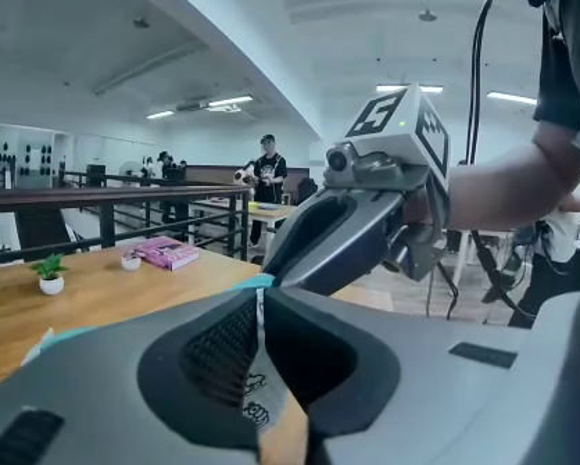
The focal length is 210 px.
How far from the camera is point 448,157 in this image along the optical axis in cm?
14.8

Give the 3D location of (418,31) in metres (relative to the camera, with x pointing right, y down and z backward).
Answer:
(2.140, -2.869, -2.089)

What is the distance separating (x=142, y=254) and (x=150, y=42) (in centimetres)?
407.8

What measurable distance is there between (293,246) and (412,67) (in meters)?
4.919

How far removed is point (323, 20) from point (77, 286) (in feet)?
12.345

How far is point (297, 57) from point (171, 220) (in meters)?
3.084

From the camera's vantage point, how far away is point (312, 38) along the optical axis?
250.1cm

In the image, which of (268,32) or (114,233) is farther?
(268,32)

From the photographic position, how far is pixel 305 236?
6.73 inches

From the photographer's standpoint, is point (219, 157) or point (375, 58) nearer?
point (375, 58)

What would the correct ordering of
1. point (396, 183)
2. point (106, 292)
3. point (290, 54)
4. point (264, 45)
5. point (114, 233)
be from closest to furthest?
point (396, 183) < point (106, 292) < point (114, 233) < point (264, 45) < point (290, 54)

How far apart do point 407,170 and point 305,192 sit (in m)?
5.118

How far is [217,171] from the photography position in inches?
209.38

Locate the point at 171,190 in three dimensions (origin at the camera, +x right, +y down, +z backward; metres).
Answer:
(-0.665, -0.217, -1.044)

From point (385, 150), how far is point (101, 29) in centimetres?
441.4

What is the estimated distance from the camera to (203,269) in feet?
2.260

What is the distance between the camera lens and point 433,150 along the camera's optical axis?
13.3cm

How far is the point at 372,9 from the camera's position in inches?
67.44

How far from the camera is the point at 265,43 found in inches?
63.54

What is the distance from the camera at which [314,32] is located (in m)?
2.372

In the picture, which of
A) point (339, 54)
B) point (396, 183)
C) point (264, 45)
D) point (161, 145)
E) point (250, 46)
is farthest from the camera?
point (161, 145)

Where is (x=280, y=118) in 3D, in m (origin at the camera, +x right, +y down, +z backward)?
(-0.169, -2.919, -4.886)
